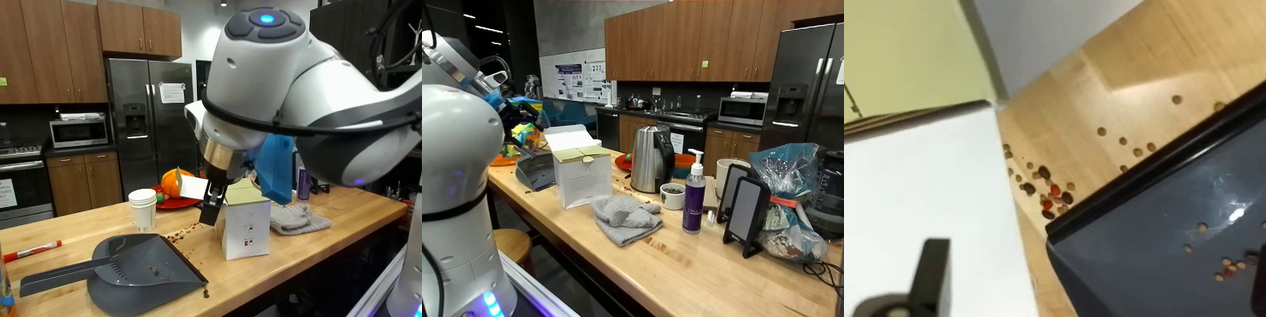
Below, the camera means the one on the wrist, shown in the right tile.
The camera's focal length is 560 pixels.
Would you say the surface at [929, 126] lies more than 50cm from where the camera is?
No.
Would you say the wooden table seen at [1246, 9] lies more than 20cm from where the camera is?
Yes.
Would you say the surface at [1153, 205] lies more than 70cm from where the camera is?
No.
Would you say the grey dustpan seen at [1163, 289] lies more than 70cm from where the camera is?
No.
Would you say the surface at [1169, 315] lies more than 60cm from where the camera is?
No.
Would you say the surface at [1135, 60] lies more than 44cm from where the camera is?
No.
